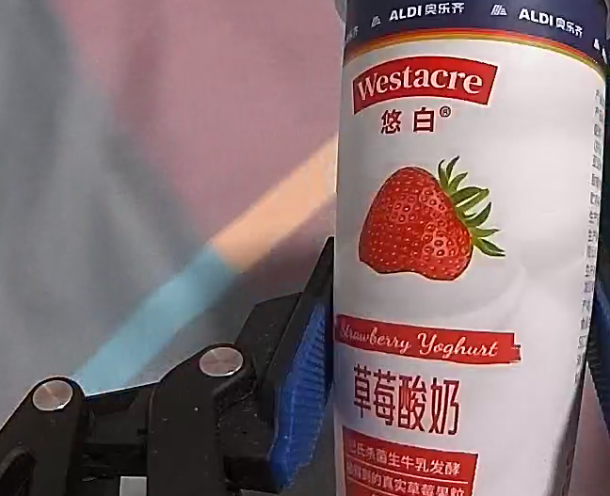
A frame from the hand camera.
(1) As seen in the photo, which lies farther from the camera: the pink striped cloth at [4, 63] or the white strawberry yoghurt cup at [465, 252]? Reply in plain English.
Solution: My answer is the pink striped cloth.
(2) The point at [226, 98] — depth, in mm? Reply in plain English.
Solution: Maybe 202 mm.
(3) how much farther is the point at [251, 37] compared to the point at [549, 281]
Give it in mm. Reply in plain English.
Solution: 124 mm.
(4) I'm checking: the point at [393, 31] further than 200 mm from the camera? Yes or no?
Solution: No
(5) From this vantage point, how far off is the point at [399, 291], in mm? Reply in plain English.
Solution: Roughly 88 mm from the viewpoint.
